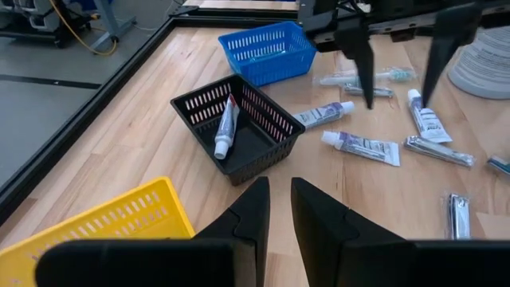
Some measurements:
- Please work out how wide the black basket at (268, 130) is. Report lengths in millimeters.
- I'd estimate 114 mm.
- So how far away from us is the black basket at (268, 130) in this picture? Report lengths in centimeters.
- The depth is 36.4 cm.
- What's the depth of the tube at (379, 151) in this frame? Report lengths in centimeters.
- Estimated at 33.5 cm.
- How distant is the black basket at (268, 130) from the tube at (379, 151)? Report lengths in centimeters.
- 15.0 cm
